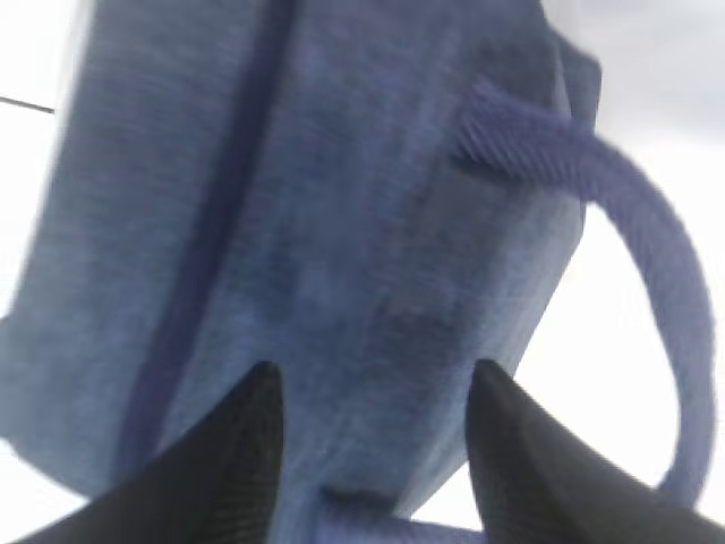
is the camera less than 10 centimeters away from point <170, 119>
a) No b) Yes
a)
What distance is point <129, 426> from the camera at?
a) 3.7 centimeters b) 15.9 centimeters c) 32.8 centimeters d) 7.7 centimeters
b)
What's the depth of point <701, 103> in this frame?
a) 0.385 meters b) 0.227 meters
b)
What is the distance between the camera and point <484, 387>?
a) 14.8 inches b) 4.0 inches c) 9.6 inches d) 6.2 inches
b)
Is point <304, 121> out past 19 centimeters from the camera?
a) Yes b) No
b)
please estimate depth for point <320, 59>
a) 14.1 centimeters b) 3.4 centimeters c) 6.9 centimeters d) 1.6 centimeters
a)
